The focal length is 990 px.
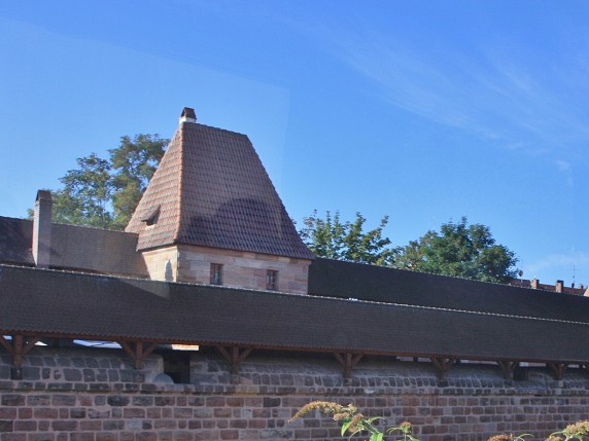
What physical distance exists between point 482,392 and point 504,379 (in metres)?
0.87

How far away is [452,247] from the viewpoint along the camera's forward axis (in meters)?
46.2

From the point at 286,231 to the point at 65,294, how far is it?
412 inches

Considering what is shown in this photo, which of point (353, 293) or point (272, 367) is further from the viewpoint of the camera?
point (353, 293)

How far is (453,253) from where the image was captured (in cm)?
4638

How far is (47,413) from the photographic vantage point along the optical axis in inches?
496

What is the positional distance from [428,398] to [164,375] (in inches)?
202

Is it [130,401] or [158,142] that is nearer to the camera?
[130,401]

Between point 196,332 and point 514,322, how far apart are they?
7503 millimetres

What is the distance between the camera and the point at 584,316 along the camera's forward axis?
95.9 ft

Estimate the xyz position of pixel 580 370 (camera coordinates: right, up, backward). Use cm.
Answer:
(599, -316, -2047)

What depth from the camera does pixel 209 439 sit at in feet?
46.0

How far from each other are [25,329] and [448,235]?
3587 cm

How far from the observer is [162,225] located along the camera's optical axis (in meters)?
22.4

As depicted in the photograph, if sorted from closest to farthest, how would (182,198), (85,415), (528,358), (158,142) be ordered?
(85,415) < (528,358) < (182,198) < (158,142)

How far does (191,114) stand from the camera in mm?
23865

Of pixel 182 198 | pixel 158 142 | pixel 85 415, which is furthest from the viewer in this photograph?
pixel 158 142

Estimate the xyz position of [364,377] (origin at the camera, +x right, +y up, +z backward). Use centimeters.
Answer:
(114, -258, -1619)

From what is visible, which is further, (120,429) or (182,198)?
(182,198)

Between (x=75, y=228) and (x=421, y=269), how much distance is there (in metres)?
24.2

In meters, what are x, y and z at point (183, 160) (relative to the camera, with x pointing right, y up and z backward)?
(-2.52, 1.36, -22.85)

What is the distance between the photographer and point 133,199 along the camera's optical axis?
1509 inches

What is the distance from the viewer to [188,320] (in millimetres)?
14261
